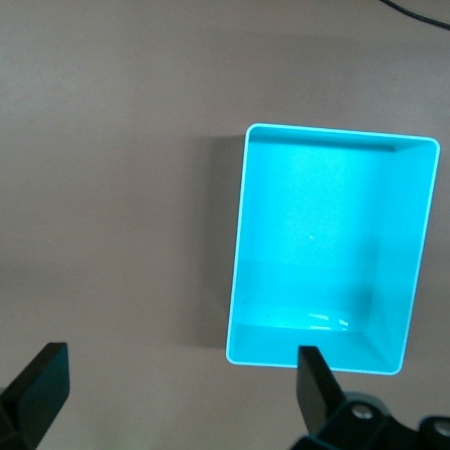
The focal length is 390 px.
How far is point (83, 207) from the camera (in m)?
0.565
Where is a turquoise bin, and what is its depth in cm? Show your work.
Position in the image: (334, 208)
Endpoints: (236, 241), (421, 258)
Size in pixels = √((421 - 236)² + (258 - 241)²) = 186 px
Actual size ≈ 24.3 cm
Depth = focal length · actual size / size in pixels = 390 · 24.3 / 186 = 51.0 cm
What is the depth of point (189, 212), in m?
0.564
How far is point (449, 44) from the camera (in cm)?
52.3
